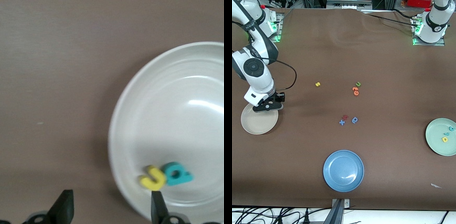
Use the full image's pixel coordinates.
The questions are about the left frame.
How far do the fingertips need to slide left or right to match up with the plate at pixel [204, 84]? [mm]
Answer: right: 96
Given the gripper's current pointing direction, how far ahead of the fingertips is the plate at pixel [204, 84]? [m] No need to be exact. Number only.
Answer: 0.07
